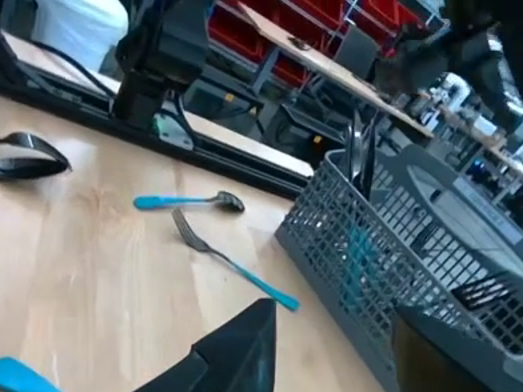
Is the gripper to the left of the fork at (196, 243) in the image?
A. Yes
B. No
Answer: B.
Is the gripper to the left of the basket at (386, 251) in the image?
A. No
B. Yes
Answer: B.
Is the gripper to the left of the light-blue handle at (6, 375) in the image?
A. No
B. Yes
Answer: A.
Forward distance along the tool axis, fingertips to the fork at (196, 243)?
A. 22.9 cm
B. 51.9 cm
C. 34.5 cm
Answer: C.
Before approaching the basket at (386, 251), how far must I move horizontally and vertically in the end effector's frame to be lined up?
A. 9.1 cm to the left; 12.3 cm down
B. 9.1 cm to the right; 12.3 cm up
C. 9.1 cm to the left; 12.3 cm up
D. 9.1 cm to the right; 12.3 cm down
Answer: D.
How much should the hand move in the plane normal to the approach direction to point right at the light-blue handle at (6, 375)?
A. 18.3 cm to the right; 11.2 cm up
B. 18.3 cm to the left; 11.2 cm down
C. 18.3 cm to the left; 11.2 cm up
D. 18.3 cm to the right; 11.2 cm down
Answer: B.
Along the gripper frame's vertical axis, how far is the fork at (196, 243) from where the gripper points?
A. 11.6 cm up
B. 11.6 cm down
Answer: B.
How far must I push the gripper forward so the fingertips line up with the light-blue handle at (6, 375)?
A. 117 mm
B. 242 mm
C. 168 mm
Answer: A.
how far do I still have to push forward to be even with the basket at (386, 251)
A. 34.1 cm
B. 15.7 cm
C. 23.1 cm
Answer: A.
